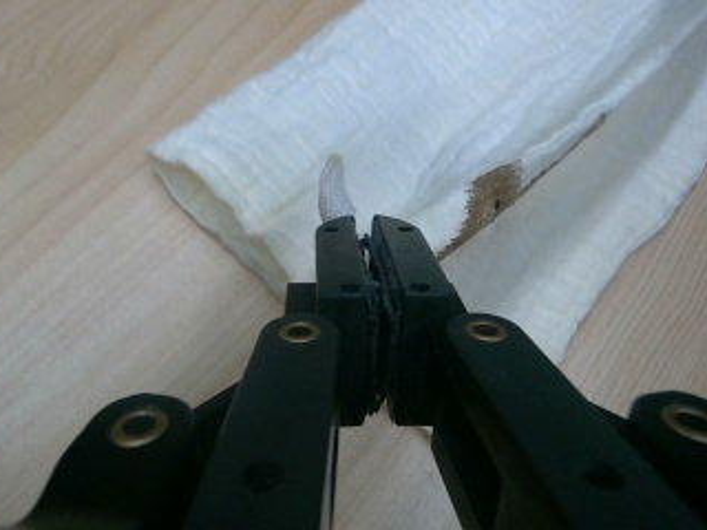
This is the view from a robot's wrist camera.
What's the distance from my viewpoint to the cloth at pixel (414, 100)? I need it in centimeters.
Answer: About 19.5 centimeters.
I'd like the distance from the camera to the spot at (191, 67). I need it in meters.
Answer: Maybe 0.185 meters.
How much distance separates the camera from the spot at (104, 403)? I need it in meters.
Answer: The depth is 0.131 meters.
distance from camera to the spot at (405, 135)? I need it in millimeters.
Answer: About 187 millimeters from the camera.
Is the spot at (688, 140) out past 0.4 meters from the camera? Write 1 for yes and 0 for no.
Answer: 0
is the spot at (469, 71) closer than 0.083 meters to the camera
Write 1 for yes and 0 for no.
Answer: 0
